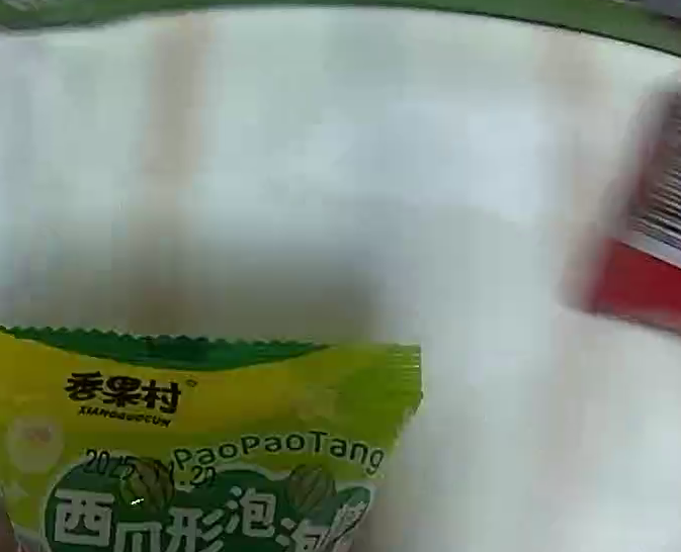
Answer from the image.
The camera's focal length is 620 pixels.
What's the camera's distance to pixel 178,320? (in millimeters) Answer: 111 millimeters, roughly.
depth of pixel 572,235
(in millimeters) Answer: About 116 millimeters from the camera.
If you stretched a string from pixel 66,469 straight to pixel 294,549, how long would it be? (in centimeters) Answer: Around 3.4 centimeters.
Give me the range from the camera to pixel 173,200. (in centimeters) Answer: 11.5 centimeters from the camera.
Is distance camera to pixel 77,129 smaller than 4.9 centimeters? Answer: No
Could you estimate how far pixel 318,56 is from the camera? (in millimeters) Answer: It's 122 millimeters away.
